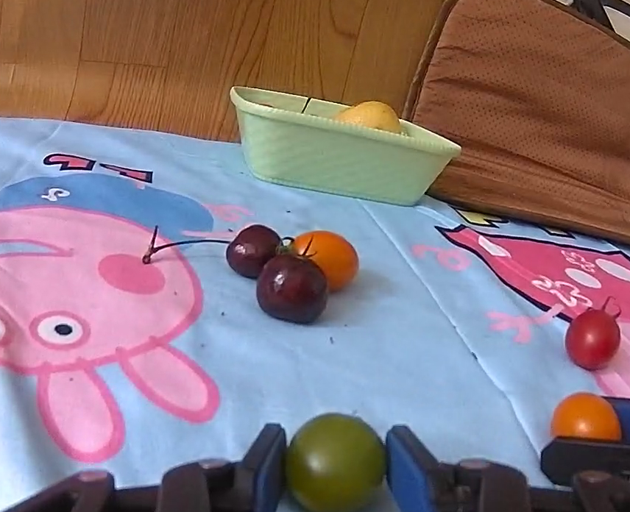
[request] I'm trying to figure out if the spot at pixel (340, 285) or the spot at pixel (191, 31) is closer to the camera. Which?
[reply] the spot at pixel (340, 285)
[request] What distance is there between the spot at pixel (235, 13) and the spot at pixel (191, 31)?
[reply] roughly 4.4 centimetres
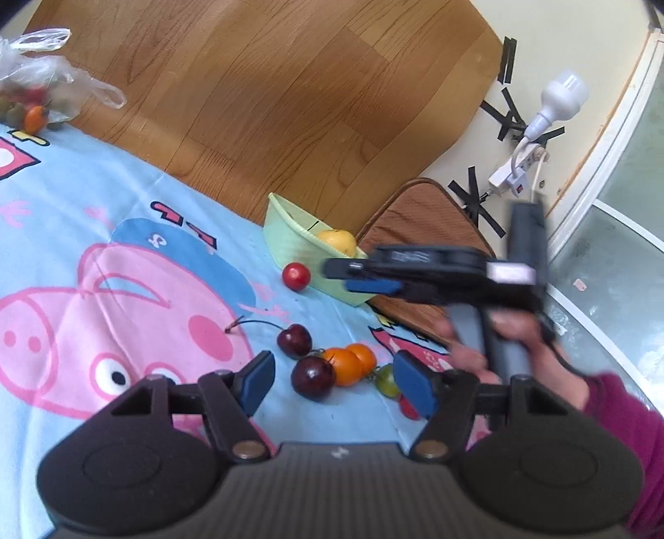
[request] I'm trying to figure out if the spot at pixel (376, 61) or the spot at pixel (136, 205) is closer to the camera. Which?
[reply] the spot at pixel (136, 205)
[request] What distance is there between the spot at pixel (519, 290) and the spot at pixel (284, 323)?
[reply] roughly 18.2 centimetres
